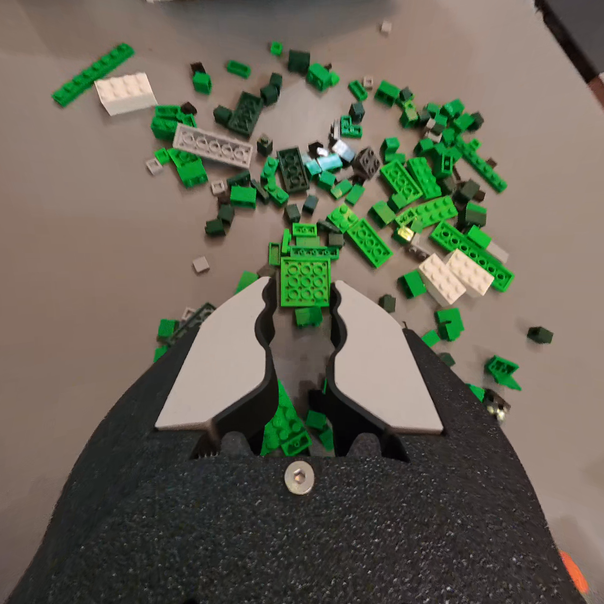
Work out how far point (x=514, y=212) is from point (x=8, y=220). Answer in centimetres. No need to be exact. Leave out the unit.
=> 34
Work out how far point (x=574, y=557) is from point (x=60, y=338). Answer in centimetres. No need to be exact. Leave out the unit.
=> 33
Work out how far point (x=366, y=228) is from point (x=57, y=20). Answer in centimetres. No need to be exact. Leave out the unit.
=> 26
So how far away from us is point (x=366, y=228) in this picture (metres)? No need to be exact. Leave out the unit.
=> 0.17
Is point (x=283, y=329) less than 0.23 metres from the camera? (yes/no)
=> yes
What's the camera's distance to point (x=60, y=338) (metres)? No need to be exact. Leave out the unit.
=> 0.14
